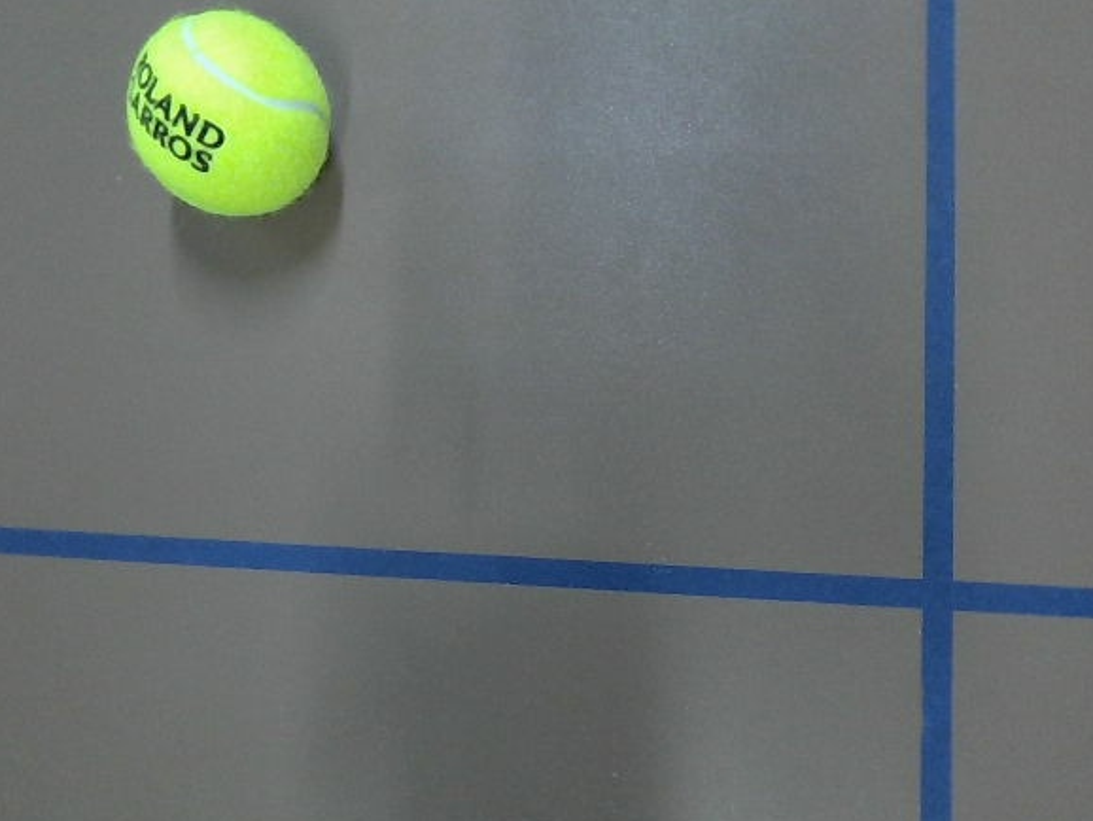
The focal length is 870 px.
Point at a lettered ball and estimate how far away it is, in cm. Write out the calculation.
Location: (227, 114)
Endpoints: (125, 113), (331, 113)
Span in pixels = 331 - 125 = 206 px
Actual span: about 6.8 cm
Distance = focal length * actual span / span in pixels = 870 * 6.8 / 206 = 28.7 cm
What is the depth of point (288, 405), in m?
0.334
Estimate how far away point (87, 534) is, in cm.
33.6
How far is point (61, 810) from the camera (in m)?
0.324
